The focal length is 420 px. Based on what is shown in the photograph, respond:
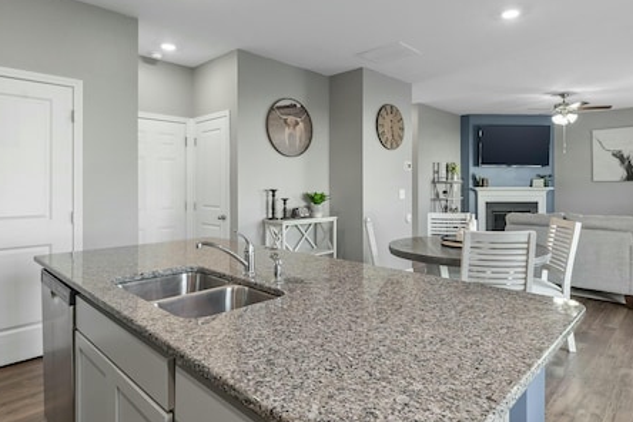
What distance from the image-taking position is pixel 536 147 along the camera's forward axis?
7.56 meters

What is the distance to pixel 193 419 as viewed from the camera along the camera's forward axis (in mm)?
986

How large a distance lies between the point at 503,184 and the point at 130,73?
685 cm

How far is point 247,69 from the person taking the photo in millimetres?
4227

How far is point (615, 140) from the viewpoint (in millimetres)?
6942

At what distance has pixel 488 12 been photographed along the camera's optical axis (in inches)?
122

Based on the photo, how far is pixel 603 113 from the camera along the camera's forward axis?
7.03 m

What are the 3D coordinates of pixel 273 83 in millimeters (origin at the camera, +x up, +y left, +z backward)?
(1387, 454, -4475)

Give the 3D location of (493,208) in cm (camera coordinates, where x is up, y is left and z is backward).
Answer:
(5, -347, -785)

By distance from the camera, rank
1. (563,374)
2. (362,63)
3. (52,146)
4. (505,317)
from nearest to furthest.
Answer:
(505,317), (563,374), (52,146), (362,63)

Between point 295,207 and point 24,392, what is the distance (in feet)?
9.17

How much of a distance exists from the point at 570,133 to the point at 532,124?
715 mm

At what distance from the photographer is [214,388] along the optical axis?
92 centimetres

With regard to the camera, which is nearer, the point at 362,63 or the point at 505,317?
the point at 505,317

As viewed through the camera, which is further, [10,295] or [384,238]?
[384,238]

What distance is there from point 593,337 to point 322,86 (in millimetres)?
3756

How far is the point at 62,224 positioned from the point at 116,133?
2.61ft

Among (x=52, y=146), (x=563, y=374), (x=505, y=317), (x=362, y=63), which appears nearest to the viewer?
(x=505, y=317)

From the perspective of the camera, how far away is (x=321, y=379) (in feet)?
2.71

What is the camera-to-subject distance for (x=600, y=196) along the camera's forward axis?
7145 mm

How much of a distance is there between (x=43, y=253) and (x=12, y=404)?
1.02 m

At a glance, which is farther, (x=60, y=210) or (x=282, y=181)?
(x=282, y=181)

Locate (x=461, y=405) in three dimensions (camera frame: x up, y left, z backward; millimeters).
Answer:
(-332, -251, -711)
